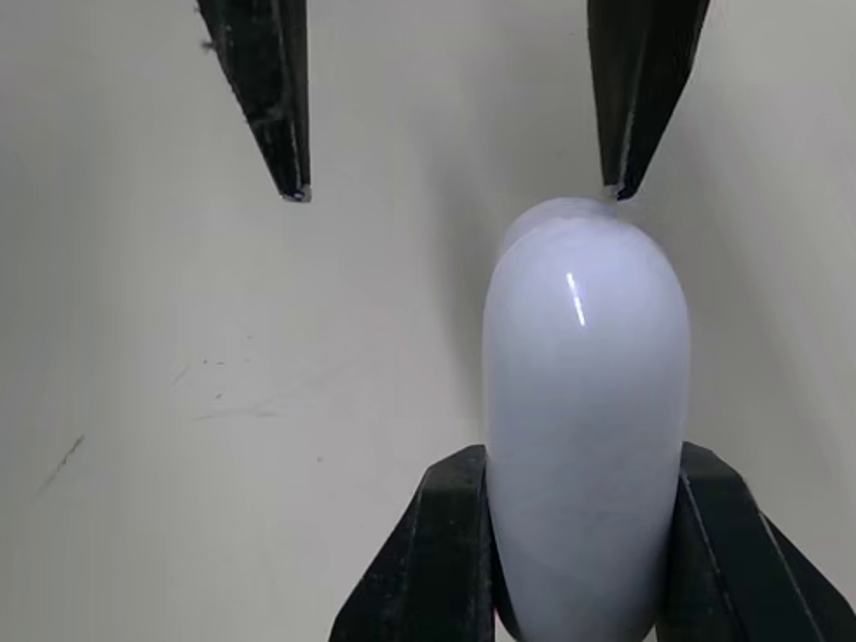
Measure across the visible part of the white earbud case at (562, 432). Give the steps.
Real span: about 2.1 cm
Opposite edges: (483, 432), (684, 432)
Span in the image = 684 - 483 = 201 px
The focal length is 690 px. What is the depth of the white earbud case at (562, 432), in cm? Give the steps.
Distance from the camera = focal length * real span / span in the image = 690 * 2.1 / 201 = 7.2 cm
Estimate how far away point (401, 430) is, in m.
0.201
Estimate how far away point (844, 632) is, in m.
0.062
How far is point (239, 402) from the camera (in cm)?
20.3
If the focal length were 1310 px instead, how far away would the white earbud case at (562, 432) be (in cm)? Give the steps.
Distance from the camera = focal length * real span / span in the image = 1310 * 2.1 / 201 = 13.7 cm
